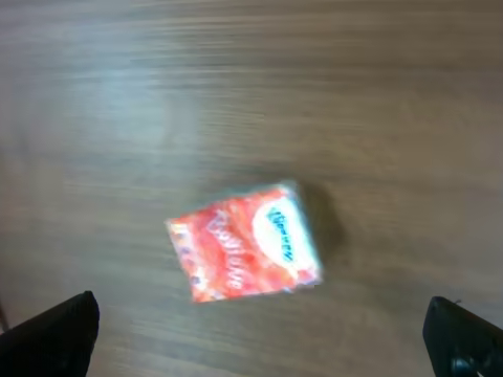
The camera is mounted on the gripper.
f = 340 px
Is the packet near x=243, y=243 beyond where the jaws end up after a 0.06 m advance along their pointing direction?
yes

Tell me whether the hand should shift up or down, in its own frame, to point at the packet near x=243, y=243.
down

